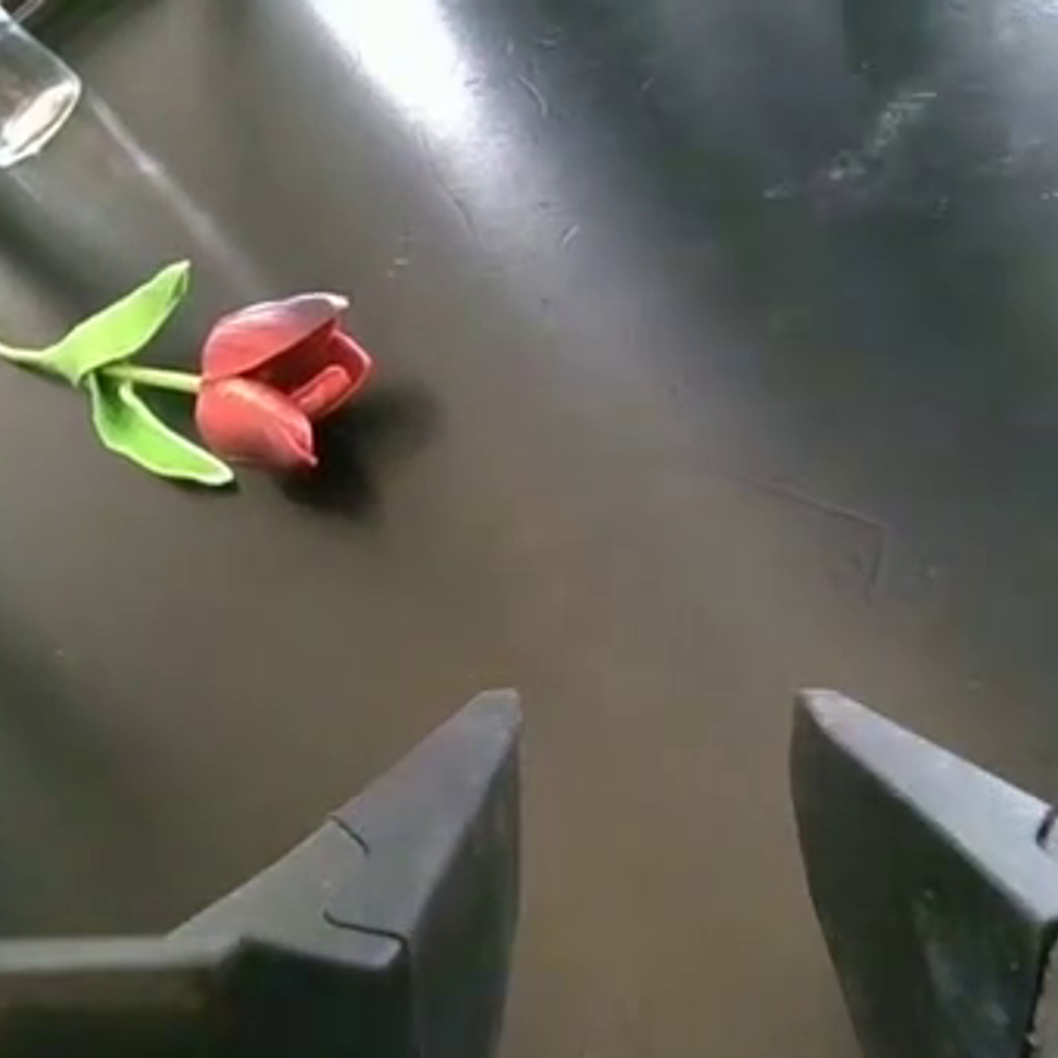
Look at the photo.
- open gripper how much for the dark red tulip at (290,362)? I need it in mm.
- Around 41 mm
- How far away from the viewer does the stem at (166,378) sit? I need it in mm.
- Around 300 mm
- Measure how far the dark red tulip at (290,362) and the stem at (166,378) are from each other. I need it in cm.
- Around 5.8 cm
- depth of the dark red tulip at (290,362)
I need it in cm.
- Around 26.6 cm
